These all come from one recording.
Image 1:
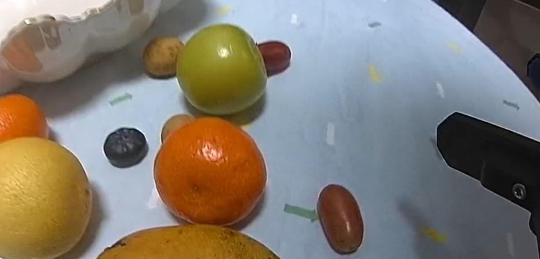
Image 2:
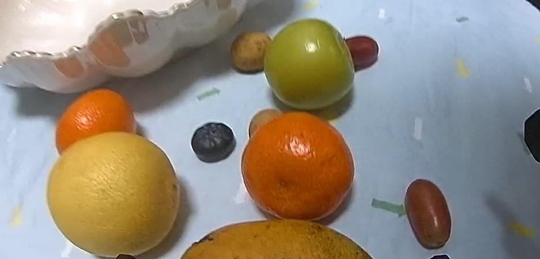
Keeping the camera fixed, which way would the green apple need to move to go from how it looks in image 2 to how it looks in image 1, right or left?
left
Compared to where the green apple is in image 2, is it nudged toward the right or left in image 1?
left
